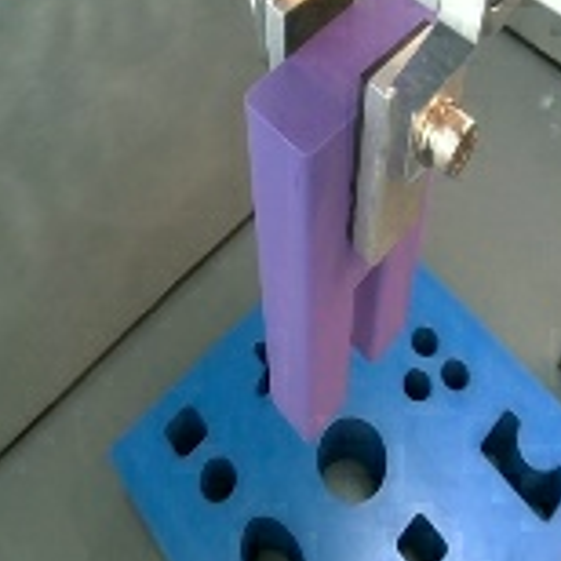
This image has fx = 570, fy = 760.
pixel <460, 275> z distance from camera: 47.2 centimeters
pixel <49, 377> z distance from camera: 41.4 centimeters
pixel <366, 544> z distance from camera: 32.7 centimeters
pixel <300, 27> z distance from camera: 13.6 centimeters
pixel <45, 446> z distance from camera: 42.0 centimeters
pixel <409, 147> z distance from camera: 12.2 centimeters
